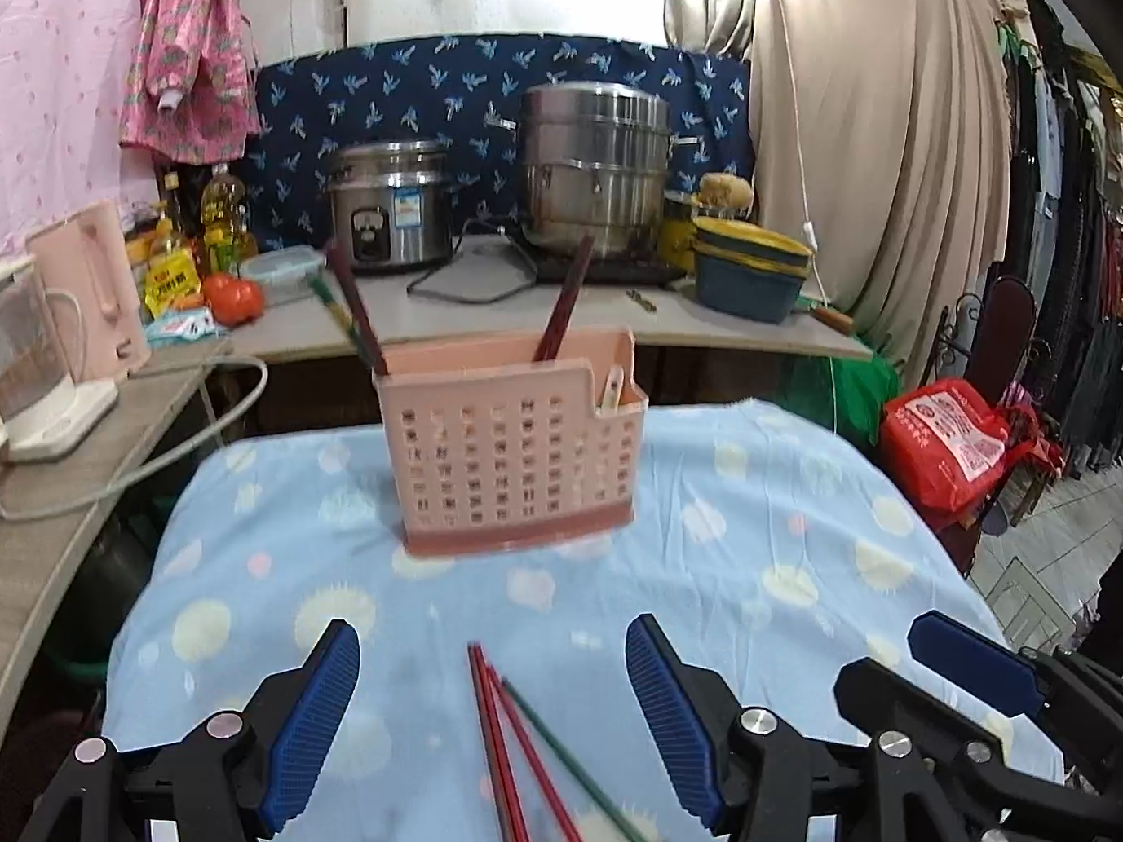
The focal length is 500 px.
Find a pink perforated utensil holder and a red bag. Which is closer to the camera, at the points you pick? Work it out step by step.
Pink perforated utensil holder: at (504, 452), depth ≈ 33.5 cm
Red bag: at (921, 449), depth ≈ 73.3 cm
Depths: 33.5 < 73.3
Closer to the camera: pink perforated utensil holder
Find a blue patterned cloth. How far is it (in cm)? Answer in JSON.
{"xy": [413, 88], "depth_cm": 83.7}
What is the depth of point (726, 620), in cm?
31.4
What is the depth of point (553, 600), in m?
0.34
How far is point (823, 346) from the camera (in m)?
0.69
